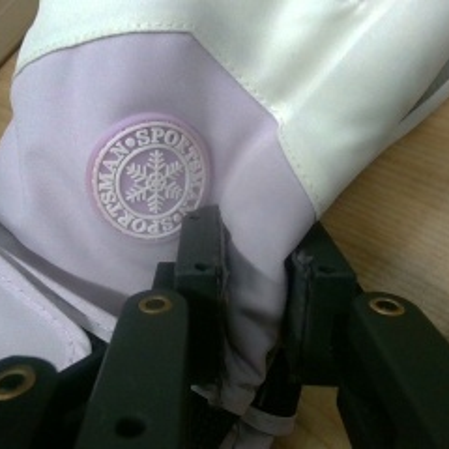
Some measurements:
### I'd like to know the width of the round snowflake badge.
approximately 2.7 cm

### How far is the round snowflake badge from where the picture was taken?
approximately 8.7 cm

